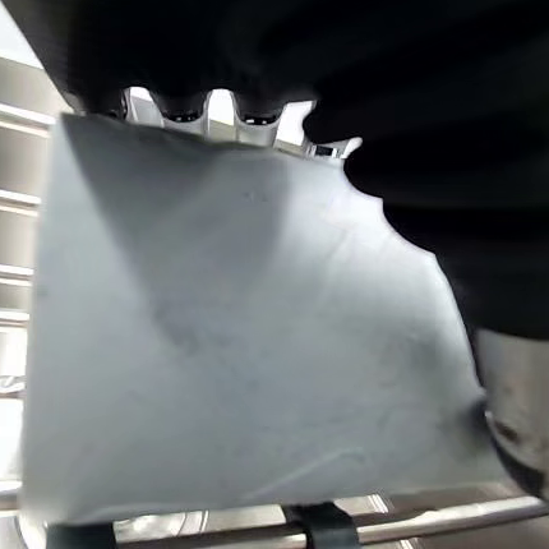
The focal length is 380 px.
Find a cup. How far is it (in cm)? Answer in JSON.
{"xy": [231, 344], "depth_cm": 7.6}
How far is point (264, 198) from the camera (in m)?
0.088
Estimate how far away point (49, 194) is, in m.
0.076
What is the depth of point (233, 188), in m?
0.086
